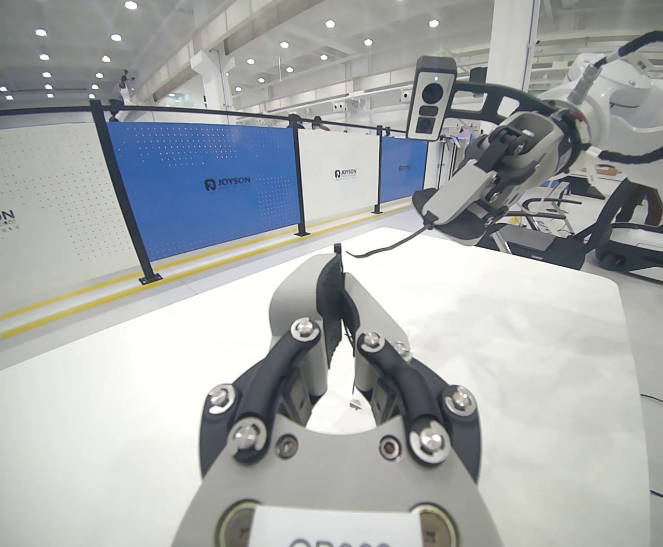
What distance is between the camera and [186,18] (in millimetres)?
5078

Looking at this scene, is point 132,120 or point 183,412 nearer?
point 183,412

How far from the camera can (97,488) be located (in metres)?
0.170

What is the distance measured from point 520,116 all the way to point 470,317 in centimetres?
27.1

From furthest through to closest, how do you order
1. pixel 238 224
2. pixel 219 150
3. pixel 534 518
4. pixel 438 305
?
pixel 238 224 > pixel 219 150 > pixel 438 305 > pixel 534 518

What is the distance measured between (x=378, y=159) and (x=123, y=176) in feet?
8.928

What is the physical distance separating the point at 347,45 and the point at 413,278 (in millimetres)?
7710

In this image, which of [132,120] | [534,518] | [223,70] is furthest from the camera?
[223,70]

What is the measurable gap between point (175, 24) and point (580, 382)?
8.717 meters

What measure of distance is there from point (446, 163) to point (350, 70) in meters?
3.788

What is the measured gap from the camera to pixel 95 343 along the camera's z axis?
33.2 centimetres

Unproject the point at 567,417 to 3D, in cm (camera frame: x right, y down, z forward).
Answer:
(22.5, 14.2, 22.4)

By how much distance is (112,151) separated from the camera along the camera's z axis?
1.340 meters

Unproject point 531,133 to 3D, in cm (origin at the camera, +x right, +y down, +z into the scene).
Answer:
(16.4, -12.0, 20.0)

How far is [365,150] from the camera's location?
3.023 metres

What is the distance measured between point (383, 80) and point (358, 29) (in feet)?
3.996

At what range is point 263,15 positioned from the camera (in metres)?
5.402

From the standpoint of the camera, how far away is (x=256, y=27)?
5575 mm

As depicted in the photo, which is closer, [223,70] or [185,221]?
[185,221]

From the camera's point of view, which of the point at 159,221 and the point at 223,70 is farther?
the point at 223,70

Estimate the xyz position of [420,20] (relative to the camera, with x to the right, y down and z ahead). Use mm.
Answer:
(1852, -5738, 5189)

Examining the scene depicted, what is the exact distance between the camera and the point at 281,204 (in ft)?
7.962

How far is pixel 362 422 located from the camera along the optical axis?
227mm
